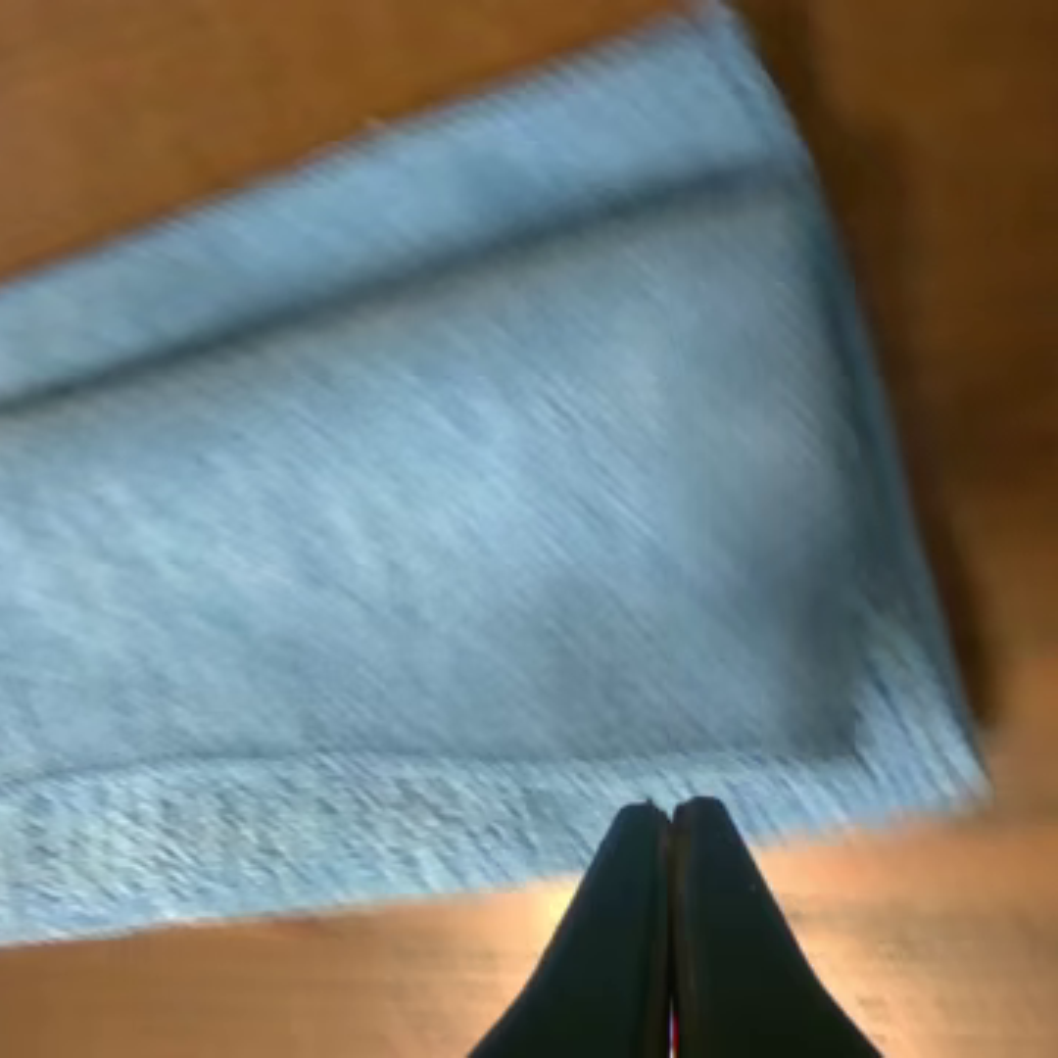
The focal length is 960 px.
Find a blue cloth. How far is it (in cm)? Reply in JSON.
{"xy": [324, 548], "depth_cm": 15.2}
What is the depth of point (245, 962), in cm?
18.2
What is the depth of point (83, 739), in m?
0.18
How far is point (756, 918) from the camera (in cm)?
6.8
